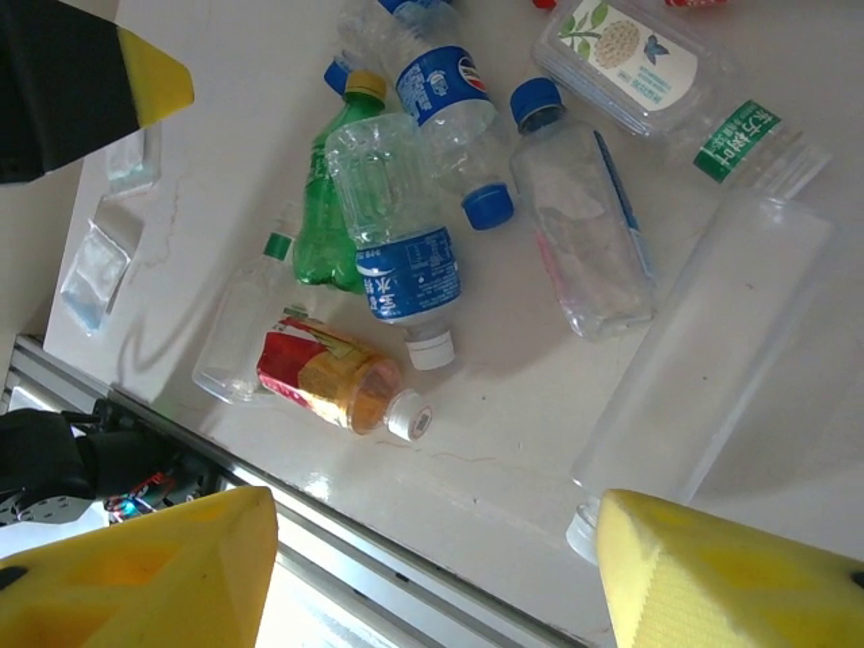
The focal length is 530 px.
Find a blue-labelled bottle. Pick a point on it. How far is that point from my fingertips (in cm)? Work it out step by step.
Where the fingertips would meet: pixel (437, 513), depth ~ 9.4 cm
Blue-labelled bottle: pixel (375, 155), depth ~ 31.7 cm
Forward = object depth - fingertip depth = 31.7 - 9.4 = 22.3 cm
Right of the fingertips ~ -3.3 cm
Down from the fingertips ~ -13.4 cm
Straight-line distance = sqrt(forward**2 + right**2 + down**2) = sqrt(22.3**2 + (-3.3)**2 + (-13.4)**2) = 26.2 cm
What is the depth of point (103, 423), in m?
0.558
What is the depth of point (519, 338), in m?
0.354
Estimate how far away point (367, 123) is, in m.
0.314
